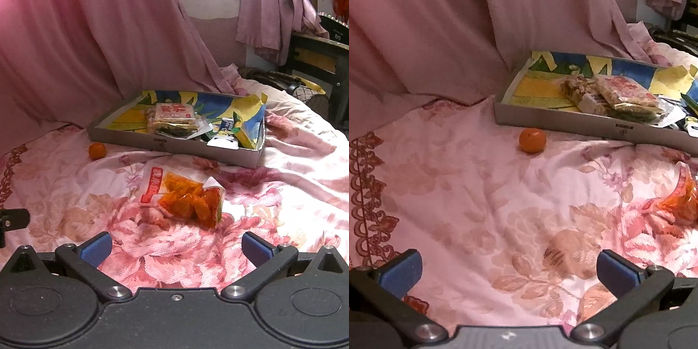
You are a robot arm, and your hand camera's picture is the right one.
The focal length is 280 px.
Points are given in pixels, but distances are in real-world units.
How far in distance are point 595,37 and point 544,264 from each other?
52.5cm

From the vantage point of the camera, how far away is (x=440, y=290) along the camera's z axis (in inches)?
8.00

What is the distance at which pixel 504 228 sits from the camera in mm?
255

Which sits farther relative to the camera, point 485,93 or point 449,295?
point 485,93

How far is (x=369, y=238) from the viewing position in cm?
23.3

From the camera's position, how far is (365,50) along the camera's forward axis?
36.6cm

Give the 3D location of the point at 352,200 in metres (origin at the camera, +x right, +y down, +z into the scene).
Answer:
(-0.192, 0.027, 0.266)

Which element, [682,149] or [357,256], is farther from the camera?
[682,149]

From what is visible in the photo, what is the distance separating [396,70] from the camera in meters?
0.409

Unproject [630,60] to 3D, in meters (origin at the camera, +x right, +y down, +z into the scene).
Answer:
(0.223, -0.237, 0.508)

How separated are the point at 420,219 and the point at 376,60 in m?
0.309

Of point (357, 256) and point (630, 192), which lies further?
point (630, 192)

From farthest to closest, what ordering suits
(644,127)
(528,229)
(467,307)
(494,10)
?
1. (494,10)
2. (644,127)
3. (528,229)
4. (467,307)

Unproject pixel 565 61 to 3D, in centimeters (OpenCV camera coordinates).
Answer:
(8.8, -23.4, 53.7)

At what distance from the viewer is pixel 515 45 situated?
535 millimetres

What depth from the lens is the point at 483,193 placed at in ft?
0.939

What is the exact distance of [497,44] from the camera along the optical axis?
0.518 m

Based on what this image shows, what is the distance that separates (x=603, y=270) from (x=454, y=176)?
0.216 metres

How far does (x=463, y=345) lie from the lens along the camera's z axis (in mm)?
54

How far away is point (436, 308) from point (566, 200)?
0.547 feet

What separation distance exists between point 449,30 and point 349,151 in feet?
0.935

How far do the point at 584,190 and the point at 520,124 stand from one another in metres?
0.145

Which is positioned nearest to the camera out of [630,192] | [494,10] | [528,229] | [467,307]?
[467,307]
